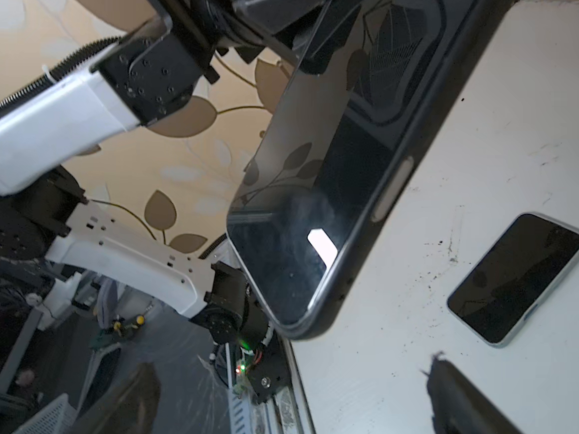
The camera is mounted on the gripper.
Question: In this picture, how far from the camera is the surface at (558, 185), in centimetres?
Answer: 41.1

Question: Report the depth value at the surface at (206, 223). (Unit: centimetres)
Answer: 81.8

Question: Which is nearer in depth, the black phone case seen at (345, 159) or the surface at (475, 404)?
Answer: surface at (475, 404)

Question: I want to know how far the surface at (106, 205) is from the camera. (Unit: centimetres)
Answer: 73.3

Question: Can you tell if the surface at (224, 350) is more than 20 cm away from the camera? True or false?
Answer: true

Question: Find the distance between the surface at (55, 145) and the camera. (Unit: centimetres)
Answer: 28.8

